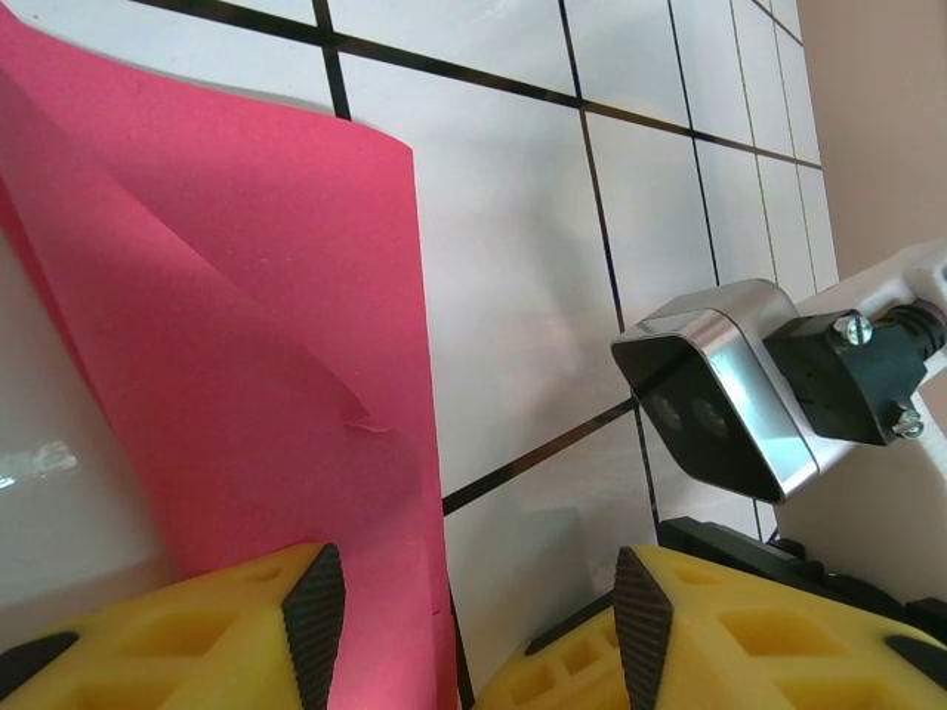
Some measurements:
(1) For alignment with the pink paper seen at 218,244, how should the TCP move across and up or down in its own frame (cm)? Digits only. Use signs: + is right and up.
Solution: -4.2, 4.7
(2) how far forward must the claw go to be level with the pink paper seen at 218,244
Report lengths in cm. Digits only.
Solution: 2.4
